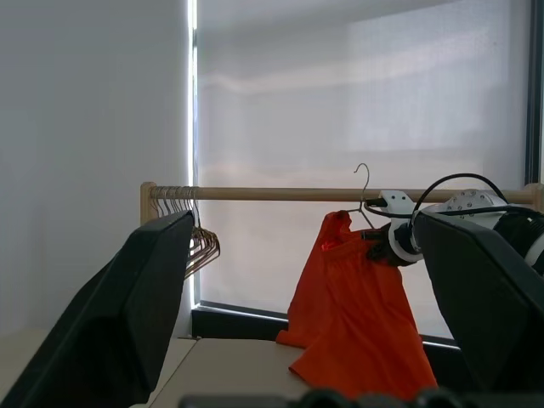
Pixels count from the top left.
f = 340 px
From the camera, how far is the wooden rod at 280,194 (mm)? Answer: 690 mm
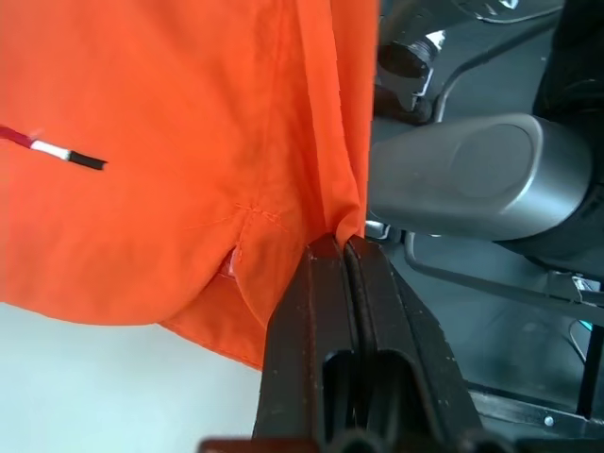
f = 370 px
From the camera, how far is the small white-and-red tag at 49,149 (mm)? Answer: 122 mm
